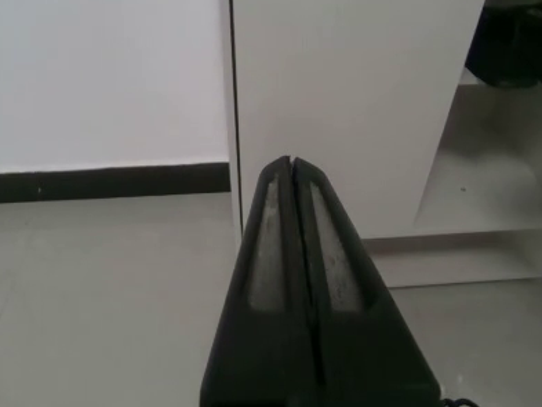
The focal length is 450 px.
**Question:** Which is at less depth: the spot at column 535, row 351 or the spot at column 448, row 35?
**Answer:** the spot at column 448, row 35

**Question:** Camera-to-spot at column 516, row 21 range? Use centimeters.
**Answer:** approx. 54.6 cm

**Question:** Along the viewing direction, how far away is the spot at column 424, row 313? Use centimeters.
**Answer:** approx. 64.7 cm

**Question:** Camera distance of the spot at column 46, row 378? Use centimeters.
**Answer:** approx. 56.6 cm

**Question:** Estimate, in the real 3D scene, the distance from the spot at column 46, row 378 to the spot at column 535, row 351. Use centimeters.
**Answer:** approx. 63.6 cm

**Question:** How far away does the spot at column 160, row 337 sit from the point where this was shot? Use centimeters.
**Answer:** approx. 61.1 cm

